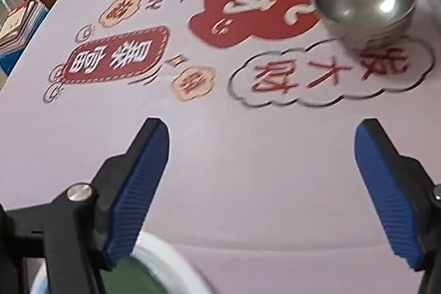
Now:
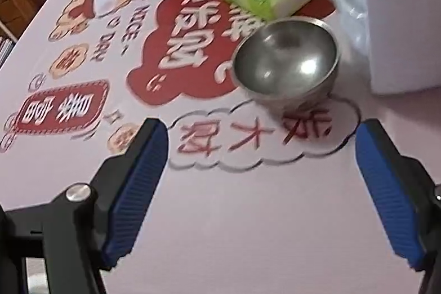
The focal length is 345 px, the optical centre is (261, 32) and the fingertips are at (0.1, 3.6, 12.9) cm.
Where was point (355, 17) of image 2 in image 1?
out of view
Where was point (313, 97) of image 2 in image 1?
[393, 34]
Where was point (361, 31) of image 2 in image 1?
out of view
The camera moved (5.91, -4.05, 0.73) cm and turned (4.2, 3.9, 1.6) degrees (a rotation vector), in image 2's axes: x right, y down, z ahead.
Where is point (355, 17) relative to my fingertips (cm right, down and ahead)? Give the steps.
Match in image 1: out of view, so can't triangulate
Estimated depth ≈ 27.0 cm
Right of the camera = (x - centre x) × depth / focal length = (355 - 261) × 27.0 / 345 = 7.4 cm
Down from the camera = (y - centre y) × depth / focal length = (17 - 32) × 27.0 / 345 = -1.2 cm
From the fingertips = (right, down, depth) - fingertips = (7.4, -1.2, 27.0) - (0.1, 3.6, 12.9) = (7.3, -4.8, 14.1) cm
Between the fingers? no
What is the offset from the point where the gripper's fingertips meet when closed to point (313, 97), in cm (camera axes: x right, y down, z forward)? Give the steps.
Match in image 1: (393, 34)
Lens distortion: too large to triangulate
Estimated depth ≈ 31.5 cm
Right of the camera ≈ 4.8 cm
Down from the camera ≈ 6.1 cm
From the fingertips = (right, down, depth) - fingertips = (4.8, 6.1, 31.5) - (0.1, 3.6, 12.9) = (4.7, 2.5, 18.6) cm
Between the fingers? no
